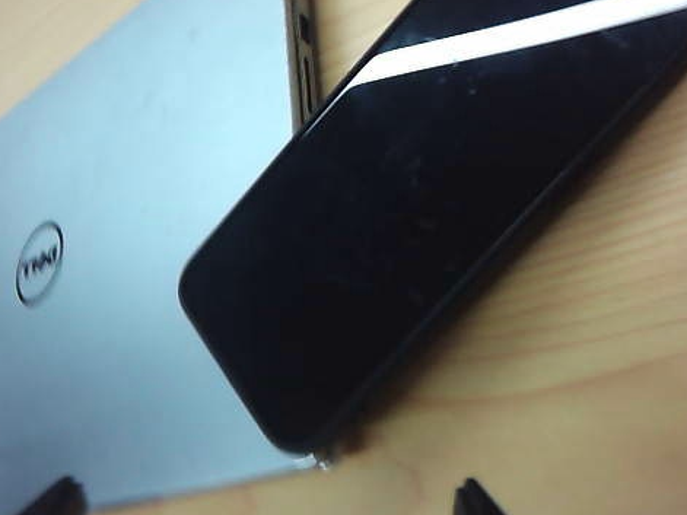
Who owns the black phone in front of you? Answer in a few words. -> Can't tell from the photo.
Estimate how far from the lens the spot at pixel column 349, row 26 is. Report lengths in m. Roughly is fine. -> Roughly 0.26m.
How much distance separates the camera from the laptop at pixel column 95, row 292 (m)? Roughly is fine. -> The depth is 0.28m.
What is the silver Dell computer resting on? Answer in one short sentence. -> It is resting on a light wooden surface.
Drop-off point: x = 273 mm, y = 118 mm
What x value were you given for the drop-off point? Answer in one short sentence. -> The x value for the drop-off point is 273 mm.
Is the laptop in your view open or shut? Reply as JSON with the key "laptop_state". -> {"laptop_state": "shut"}
If you measured from the camera, how much farther would the spot at pixel column 164, row 385 be than the spot at pixel column 538, row 457 (m)? Roughly is fine. -> 0.07m farther.
Looking at this photo, what's the depth of the spot at pixel column 623, row 253 (m)? Roughly is fine. -> Its depth is about 0.17m.
